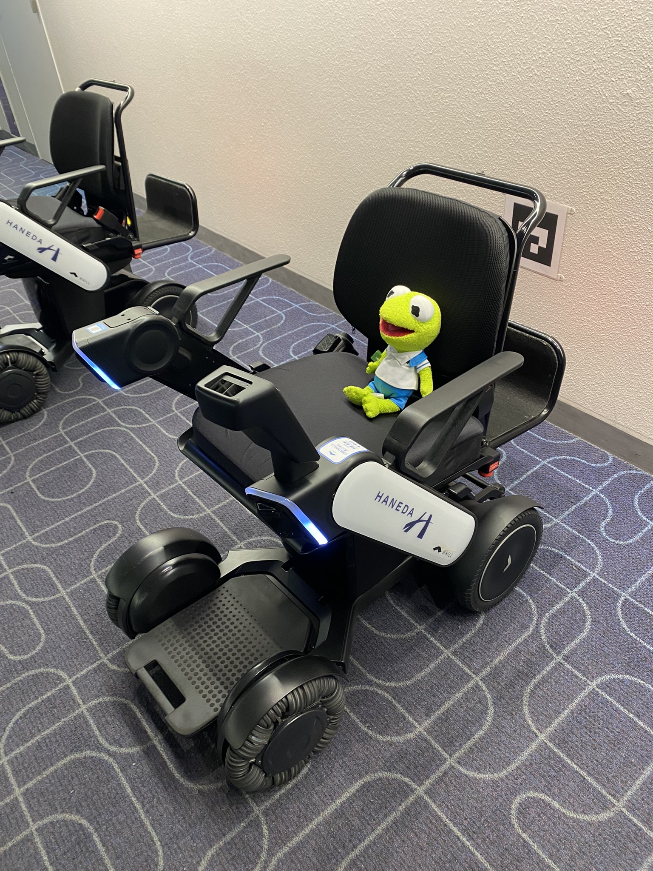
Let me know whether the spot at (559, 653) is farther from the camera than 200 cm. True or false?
false
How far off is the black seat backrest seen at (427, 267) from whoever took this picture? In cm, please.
136.5
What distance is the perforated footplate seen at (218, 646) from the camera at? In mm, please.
1358
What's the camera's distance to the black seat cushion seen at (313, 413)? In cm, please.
139.0
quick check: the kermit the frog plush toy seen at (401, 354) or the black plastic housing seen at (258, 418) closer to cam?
black plastic housing
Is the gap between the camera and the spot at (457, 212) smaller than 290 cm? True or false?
true
